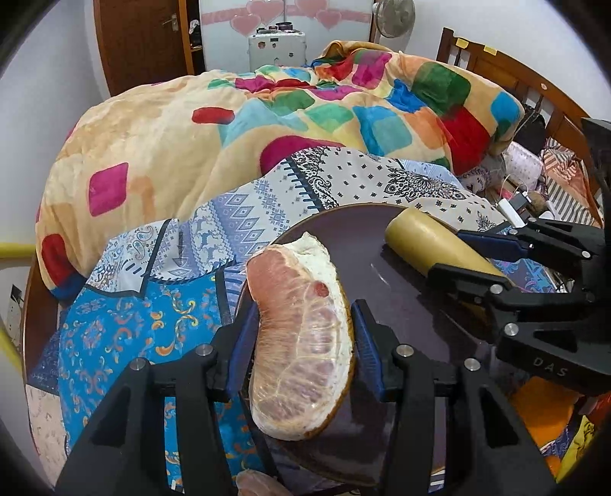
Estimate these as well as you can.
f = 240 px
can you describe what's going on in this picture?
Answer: a black gripper is closing around a piece of peeled citrus fruit on a dark round plate, while another black gripper on the right holds a tan cylinder. the plate sits on a patterned cloth on a bed, with a colourful blanket bunched up behind it. a door, a fan and some heart decorations can be seen at the back of the room.
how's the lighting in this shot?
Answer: bright and fairly even
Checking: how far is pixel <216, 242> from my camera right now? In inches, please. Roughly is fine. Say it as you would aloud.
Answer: ten inches
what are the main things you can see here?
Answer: citrus piece, plate, black grippers, tan cylinder, patterned cloth, blanket, headboard, fan, door
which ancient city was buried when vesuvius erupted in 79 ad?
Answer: pompeii was buried by the eruption, along with nearby towns like herculaneum.
